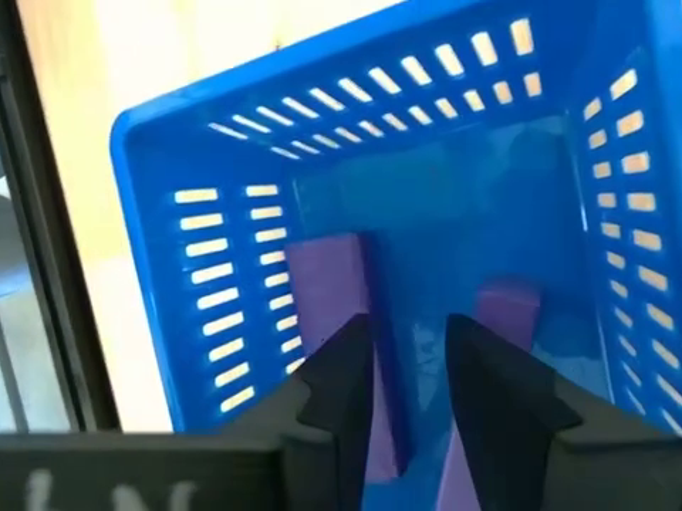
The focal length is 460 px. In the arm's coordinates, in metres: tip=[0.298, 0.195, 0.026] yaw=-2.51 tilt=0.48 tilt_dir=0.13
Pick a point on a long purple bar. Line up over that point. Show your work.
Long purple bar: at (327, 307)
Where the gripper would land: (444, 302)
Error right in the image ≈ -0.031 m
Error up in the image ≈ -0.001 m
Image right, in the arm's axes = (cos(yaw), sin(yaw)) = (cos(-2.51), sin(-2.51)) = (-0.807, -0.590)
Image up, in the arm's axes = (-sin(yaw), cos(yaw)) = (0.590, -0.807)
Move = error right · image right + error up · image up = -0.031 · (-0.807, -0.590) + (-0.001) · (0.590, -0.807) = (0.024, 0.019) m
New position = tip + move = (0.298, 0.195) + (0.024, 0.019) = (0.322, 0.214) m
Length of the move = √(0.024² + 0.019²) = 0.031 m
Lined up to begin with (within 0.02 m)? 0.031 ≥ 0.02, so no
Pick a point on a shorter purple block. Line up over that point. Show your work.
Shorter purple block: at (506, 312)
Where the gripper would land: (444, 302)
Error right in the image ≈ 0.020 m
Error up in the image ≈ 0.004 m
Image right, in the arm's axes = (cos(yaw), sin(yaw)) = (cos(-2.51), sin(-2.51)) = (-0.807, -0.590)
Image up, in the arm's axes = (-sin(yaw), cos(yaw)) = (0.590, -0.807)
Move = error right · image right + error up · image up = 0.020 · (-0.807, -0.590) + 0.004 · (0.590, -0.807) = (-0.014, -0.015) m
New position = tip + move = (0.298, 0.195) + (-0.014, -0.015) = (0.284, 0.180) m
Length of the move = √((-0.014)² + (-0.015)²) = 0.021 m
Lined up to begin with (within 0.02 m)? 0.021 ≥ 0.02, so no
